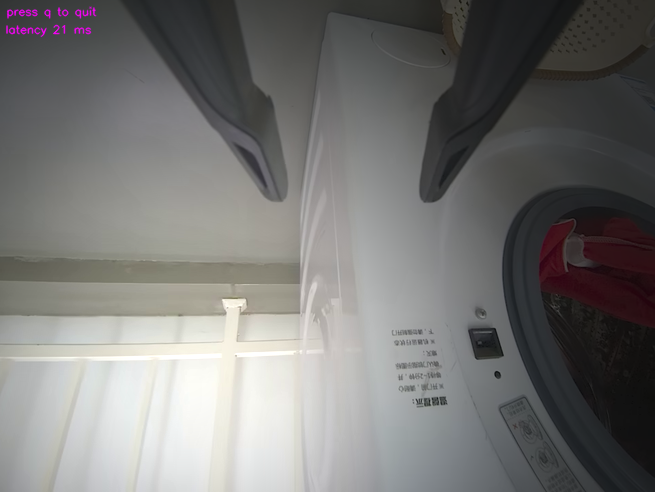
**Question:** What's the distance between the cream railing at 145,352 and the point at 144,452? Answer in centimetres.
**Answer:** 27.6

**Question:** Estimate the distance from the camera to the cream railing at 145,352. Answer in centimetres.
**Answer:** 111.1

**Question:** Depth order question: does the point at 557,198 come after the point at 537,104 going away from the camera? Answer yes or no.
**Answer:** no

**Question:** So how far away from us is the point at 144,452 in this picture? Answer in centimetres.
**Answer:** 103.7

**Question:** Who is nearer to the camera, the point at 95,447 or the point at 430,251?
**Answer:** point at 430,251

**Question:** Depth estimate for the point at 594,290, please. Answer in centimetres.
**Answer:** 31.7

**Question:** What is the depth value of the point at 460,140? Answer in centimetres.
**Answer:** 7.5

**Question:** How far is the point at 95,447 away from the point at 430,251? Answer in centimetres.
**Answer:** 119.2

